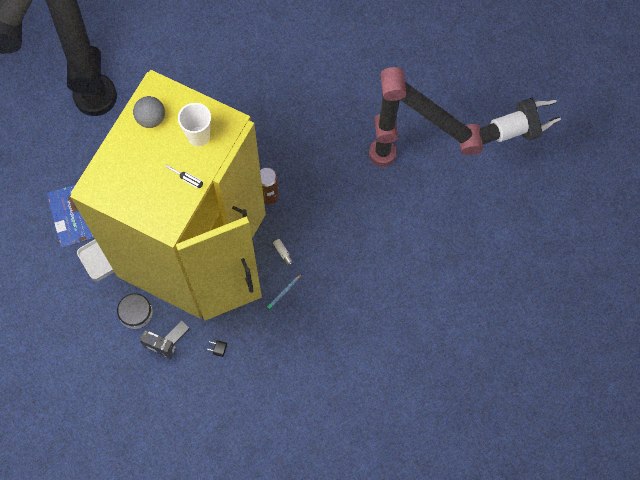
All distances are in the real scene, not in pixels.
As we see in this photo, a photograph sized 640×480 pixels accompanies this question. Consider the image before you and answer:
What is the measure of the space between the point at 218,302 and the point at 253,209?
0.243m

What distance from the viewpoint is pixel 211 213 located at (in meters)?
2.372

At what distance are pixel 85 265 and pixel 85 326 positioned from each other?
0.527 feet

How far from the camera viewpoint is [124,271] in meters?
2.608

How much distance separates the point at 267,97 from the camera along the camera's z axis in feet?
9.462

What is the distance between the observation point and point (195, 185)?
7.177 ft

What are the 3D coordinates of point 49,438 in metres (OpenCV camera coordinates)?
(-0.656, 0.481, 2.576)

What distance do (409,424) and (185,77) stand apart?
43.84 inches

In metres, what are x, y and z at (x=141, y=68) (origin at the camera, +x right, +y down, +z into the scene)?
(-0.489, -0.470, 2.911)

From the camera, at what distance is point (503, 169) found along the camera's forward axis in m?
2.817

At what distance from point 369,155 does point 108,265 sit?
739 mm

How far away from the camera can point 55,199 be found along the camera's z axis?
2.770 m

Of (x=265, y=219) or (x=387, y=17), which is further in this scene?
(x=387, y=17)

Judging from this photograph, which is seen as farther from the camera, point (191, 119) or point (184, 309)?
point (184, 309)

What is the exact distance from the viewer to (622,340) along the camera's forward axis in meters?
2.664

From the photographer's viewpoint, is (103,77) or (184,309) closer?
(184,309)

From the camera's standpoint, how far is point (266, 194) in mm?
2708

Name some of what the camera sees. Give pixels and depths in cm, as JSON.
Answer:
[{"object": "cup", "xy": [195, 123], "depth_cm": 222.7}, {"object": "block", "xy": [178, 332], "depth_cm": 265.0}]
